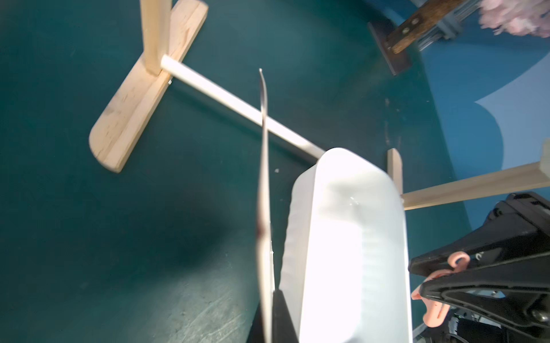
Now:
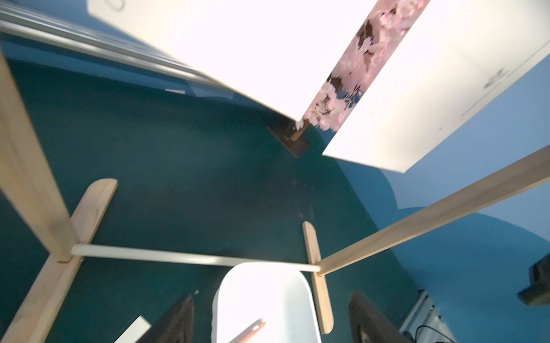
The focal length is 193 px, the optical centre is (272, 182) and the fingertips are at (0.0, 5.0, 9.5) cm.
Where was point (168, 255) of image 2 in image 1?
[259, 114]
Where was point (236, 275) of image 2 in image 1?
[331, 158]
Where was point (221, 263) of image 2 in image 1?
[308, 149]
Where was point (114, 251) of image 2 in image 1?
[204, 83]
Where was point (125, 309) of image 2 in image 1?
[208, 154]
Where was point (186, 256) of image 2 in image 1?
[276, 124]
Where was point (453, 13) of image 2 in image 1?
out of view
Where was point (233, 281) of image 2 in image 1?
[328, 162]
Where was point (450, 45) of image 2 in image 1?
out of view
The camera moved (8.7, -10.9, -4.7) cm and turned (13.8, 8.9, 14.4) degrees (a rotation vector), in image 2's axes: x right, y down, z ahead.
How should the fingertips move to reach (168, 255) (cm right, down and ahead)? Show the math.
Match in image 1: (259, 114)
Lens distortion: small, but non-square pixels can throw off triangulation
Depth by eye ≈ 27.9 cm
Right of the camera ≈ -15.0 cm
Down from the camera ≈ 9.9 cm
Offset = (right, down, depth) - fingertips = (-15.0, 9.9, 27.9) - (0.0, 5.0, 9.5) = (-15.0, 4.9, 18.4) cm
If I closed now, would that point be between the fingertips? no
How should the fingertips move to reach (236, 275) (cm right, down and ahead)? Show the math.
Match in image 1: (331, 158)
Lens distortion: small, but non-square pixels can throw off triangulation
Depth by eye ≈ 28.1 cm
Right of the camera ≈ -5.1 cm
Down from the camera ≈ 12.7 cm
Offset = (right, down, depth) - fingertips = (-5.1, 12.7, 28.1) - (0.0, 5.0, 9.5) = (-5.1, 7.7, 18.6) cm
If I closed now, would that point be between the fingertips? no
